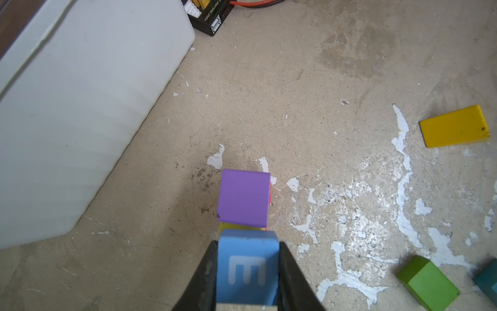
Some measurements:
When handing tools across in bottom-to-top image order, which of the blue block at column 247, row 266 or the purple cube at column 243, row 198 passes over last?
Answer:
The purple cube
Suppose the image is mirrored top-to-bottom; is the purple cube at column 243, row 198 then positioned higher in it than the blue block at column 247, row 266?
Answer:
No
